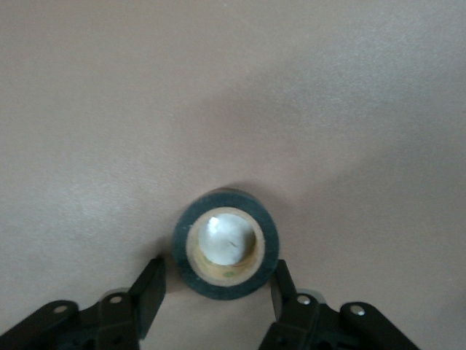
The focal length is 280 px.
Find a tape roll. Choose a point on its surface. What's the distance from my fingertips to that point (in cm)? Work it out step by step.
Where the fingertips would meet: at (217, 285), depth ≈ 16.4 cm
Tape roll: at (226, 237), depth ≈ 14.6 cm
Forward = object depth - fingertip depth = 14.6 - 16.4 = -1.8 cm
Right of the fingertips ≈ 0.6 cm
Down from the fingertips ≈ -3.2 cm
Total distance = sqrt(forward^2 + right^2 + down^2) = sqrt((-1.8)^2 + 0.6^2 + (-3.2)^2) = 3.7 cm
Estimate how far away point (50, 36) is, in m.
0.14
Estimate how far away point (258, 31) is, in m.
0.14
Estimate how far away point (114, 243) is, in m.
0.15
